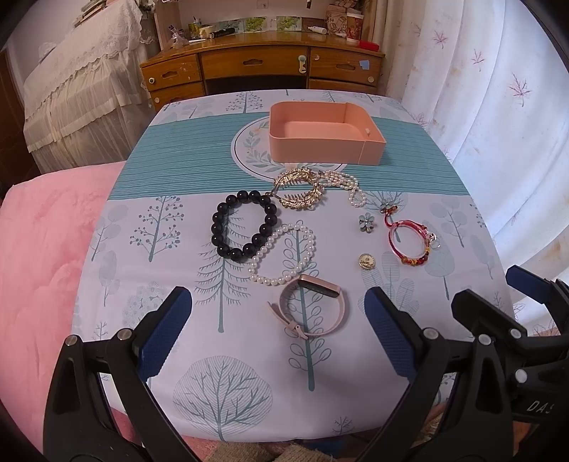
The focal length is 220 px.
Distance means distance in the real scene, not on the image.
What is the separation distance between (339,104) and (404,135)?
0.164m

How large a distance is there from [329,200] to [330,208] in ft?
0.042

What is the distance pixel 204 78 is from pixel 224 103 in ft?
2.014

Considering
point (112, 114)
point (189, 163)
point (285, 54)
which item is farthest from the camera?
point (112, 114)

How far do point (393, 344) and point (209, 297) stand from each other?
19.3 centimetres

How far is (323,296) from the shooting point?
21.9cm

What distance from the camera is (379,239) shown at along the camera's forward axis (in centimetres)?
25.5

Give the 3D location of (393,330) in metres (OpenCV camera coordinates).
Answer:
(0.049, 0.046, 0.077)

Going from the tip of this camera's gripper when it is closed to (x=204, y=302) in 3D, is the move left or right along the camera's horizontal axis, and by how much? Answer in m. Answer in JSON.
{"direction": "left", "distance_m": 0.080}

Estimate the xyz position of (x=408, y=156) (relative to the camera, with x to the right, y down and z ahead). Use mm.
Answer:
(245, -127, 350)

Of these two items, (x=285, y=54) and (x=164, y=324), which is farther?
(x=285, y=54)

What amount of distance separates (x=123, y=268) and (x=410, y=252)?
37.7cm

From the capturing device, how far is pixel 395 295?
0.704 feet

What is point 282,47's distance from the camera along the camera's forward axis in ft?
2.378

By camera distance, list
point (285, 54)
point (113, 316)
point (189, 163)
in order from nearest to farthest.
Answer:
point (113, 316) < point (189, 163) < point (285, 54)

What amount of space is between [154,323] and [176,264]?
0.182 meters

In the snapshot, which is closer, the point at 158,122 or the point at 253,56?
the point at 158,122

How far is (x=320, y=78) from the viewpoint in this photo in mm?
843

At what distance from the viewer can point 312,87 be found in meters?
0.890

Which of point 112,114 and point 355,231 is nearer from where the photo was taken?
point 355,231

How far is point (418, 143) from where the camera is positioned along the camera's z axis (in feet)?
1.242

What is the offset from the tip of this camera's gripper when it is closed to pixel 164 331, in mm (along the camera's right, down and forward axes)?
(-50, 13, -53)

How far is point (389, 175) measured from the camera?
320 millimetres

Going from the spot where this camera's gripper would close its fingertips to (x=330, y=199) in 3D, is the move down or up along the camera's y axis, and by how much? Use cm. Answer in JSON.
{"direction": "up", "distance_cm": 6.8}

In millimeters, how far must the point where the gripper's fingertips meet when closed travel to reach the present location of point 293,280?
90

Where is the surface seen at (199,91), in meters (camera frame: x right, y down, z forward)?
(-0.402, -0.670, 0.911)

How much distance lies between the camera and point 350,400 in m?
0.155
